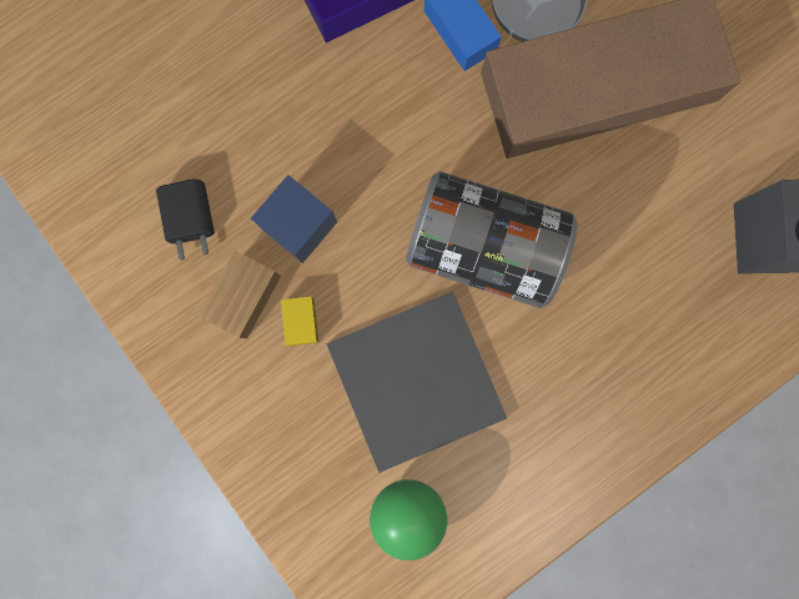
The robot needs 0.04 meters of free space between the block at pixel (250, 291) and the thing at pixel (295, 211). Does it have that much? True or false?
False.
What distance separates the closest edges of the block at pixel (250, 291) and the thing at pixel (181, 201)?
Approx. 0.02 meters.
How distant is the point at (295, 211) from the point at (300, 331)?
Approx. 0.09 meters.
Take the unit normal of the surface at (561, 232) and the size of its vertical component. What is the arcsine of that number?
Approx. 69 degrees.
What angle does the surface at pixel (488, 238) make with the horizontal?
Approx. 11 degrees.
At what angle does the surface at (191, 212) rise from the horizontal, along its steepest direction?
Approx. 3 degrees.
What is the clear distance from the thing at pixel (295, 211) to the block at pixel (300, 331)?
Approx. 0.03 meters.
